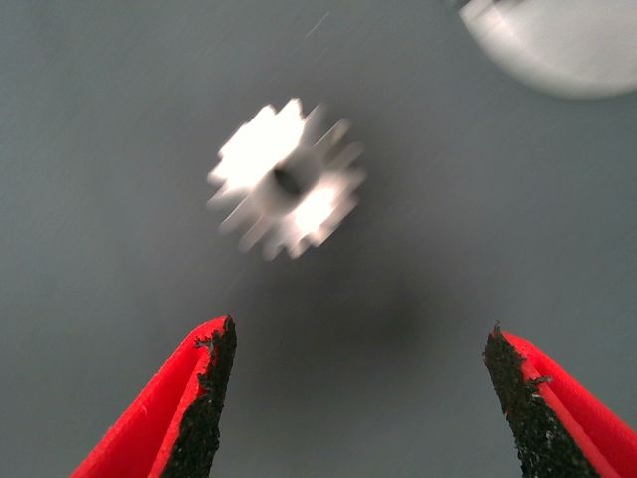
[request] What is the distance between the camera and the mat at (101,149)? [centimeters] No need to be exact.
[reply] Roughly 16 cm.
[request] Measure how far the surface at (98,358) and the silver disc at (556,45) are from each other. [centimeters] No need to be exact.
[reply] It comes to 25 cm.
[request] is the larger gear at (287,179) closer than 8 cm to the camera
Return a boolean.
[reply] False
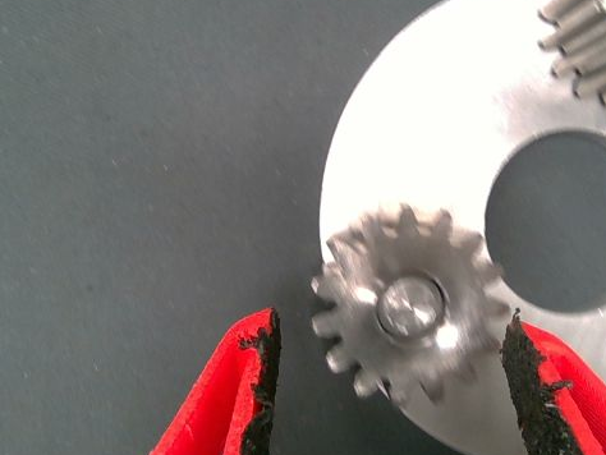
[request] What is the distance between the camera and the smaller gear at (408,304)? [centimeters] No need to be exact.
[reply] Roughly 10 cm.
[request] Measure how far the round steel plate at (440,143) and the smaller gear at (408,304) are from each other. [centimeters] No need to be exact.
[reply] It comes to 5 cm.
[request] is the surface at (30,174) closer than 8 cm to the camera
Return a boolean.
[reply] False
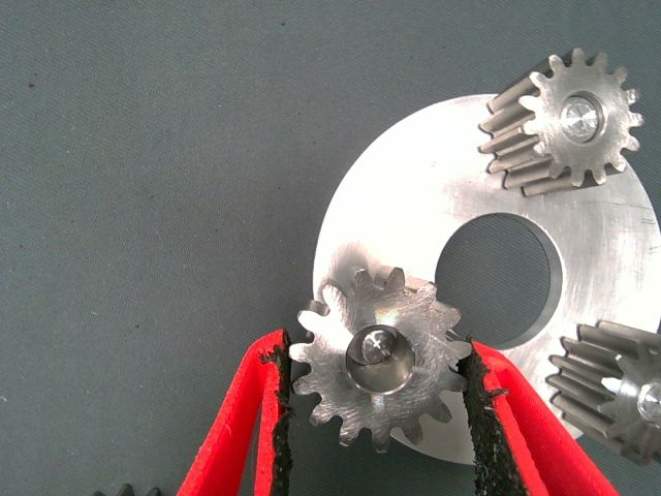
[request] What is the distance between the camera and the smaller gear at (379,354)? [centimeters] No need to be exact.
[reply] Roughly 9 cm.
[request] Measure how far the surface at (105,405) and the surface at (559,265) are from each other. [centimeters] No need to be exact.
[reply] It comes to 18 cm.
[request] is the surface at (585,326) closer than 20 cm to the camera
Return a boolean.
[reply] True
